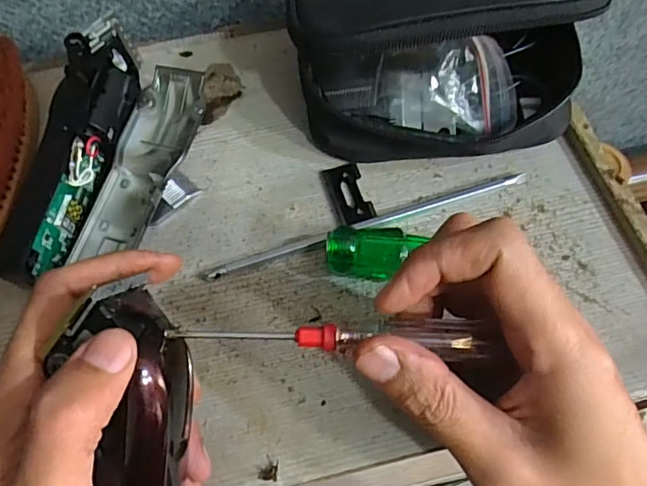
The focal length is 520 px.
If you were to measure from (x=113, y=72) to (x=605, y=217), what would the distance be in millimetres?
300

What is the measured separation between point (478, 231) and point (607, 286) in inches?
5.55

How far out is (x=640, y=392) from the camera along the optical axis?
0.250 m

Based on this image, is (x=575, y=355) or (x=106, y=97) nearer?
(x=575, y=355)

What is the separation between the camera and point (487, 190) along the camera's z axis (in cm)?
30.6

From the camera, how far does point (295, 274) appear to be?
0.939 feet

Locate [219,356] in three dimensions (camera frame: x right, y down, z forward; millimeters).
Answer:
(-53, 58, 266)

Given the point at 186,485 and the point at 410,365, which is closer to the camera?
the point at 410,365

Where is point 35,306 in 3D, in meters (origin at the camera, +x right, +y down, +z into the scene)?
(-0.109, 0.024, 0.199)

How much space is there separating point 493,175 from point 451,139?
0.042 m

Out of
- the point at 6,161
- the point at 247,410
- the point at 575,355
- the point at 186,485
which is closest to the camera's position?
the point at 575,355

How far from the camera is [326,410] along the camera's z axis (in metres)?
0.252

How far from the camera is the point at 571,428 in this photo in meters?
0.175

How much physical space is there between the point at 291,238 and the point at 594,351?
0.552ft

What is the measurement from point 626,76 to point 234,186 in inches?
19.37

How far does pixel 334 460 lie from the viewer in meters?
0.241

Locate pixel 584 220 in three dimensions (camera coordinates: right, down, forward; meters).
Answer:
(0.147, -0.013, 0.296)

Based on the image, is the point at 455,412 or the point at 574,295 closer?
the point at 455,412

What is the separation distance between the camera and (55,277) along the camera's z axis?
20.5cm

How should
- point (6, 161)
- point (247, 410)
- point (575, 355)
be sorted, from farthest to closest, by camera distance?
point (6, 161) > point (247, 410) > point (575, 355)

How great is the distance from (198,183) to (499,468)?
222 mm

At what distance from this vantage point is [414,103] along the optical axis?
1.001 feet

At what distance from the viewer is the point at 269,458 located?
0.796 feet
